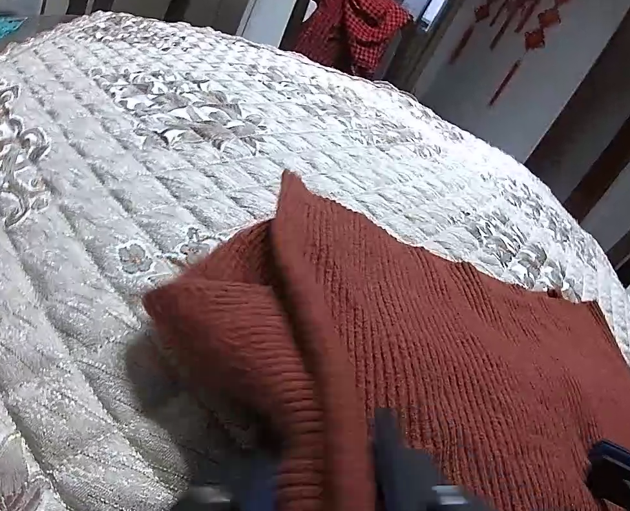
The 3D distance between pixel (105, 456) and pixel (389, 255) comes to 6.3 in.
Between pixel (492, 435) and pixel (30, 360), the distance is 6.7 in.
In this image, the depth of pixel (389, 255) is roughly 8.0 in.
Seen from the camera, pixel (492, 435) lies at a depth of 5.1 in.
For pixel (438, 5) versus pixel (63, 166), closer to the camera is pixel (63, 166).
